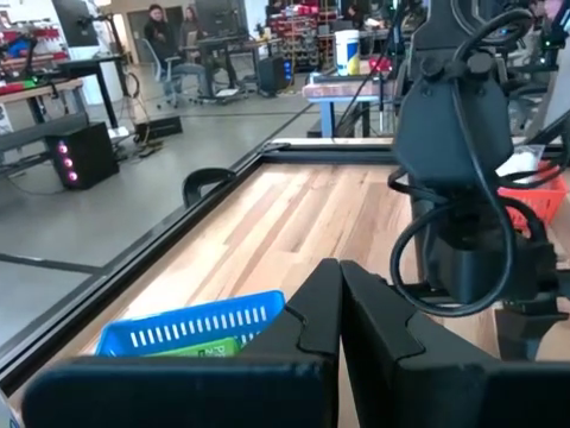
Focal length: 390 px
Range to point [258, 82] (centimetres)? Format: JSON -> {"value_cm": 536.9}
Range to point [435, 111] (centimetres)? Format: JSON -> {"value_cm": 22.0}
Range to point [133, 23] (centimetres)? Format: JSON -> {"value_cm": 476.2}
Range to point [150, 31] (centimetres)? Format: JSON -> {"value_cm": 479.7}
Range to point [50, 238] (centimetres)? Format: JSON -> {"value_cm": 270.2}
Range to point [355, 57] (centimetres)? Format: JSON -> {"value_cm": 195.0}
